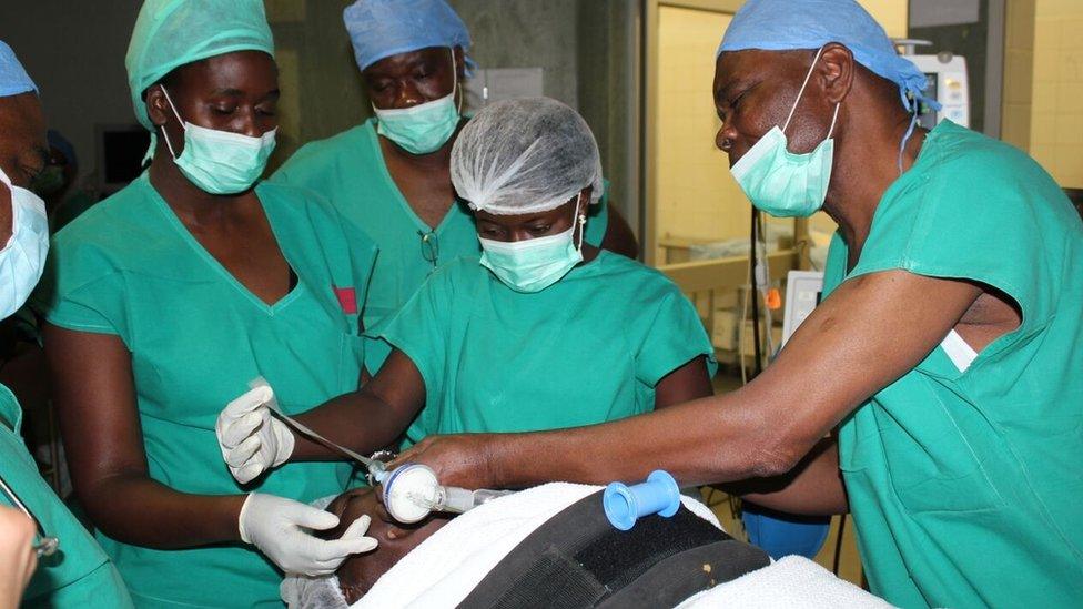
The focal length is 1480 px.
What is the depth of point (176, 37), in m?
1.999
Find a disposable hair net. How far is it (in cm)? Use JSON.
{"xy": [525, 158], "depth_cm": 210.1}
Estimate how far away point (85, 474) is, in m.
1.897
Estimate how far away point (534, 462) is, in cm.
173.9
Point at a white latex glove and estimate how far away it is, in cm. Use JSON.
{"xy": [296, 537], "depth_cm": 177.8}
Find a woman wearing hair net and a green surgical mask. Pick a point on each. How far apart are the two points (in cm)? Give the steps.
Woman wearing hair net: at (512, 311), depth ≈ 217.3 cm
Green surgical mask: at (786, 169), depth ≈ 182.1 cm
Difference across the image ≈ 38.6 cm
Depth difference = 217.3 - 182.1 = 35.2 cm
Straight-line distance = sqrt(difference across the image^2 + depth difference^2) = sqrt(38.6^2 + 35.2^2) = 52.2 cm
